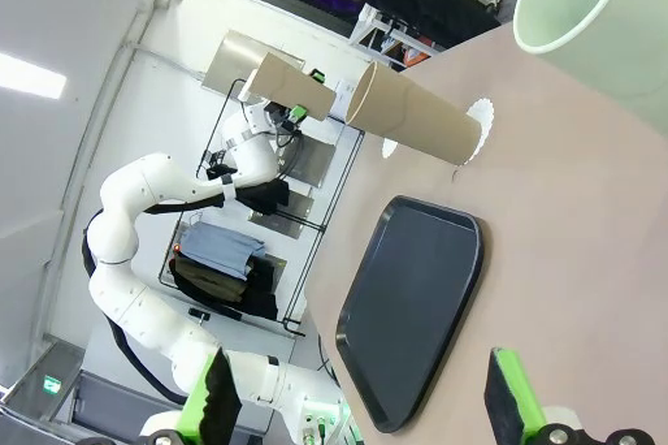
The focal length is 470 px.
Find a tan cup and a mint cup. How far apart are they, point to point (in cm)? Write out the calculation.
Tan cup: pixel (390, 107), depth: about 52.9 cm
Mint cup: pixel (606, 9), depth: about 15.2 cm
Gap in the image plane: about 7.9 cm
Depth gap = 52.9 - 15.2 = 37.7 cm
Distance = sqrt(gap in the image plane^2 + depth gap^2) = sqrt(7.9^2 + 37.7^2) = 38.5 cm
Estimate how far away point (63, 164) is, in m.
3.322
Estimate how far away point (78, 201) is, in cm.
383.8
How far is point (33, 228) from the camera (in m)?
3.063
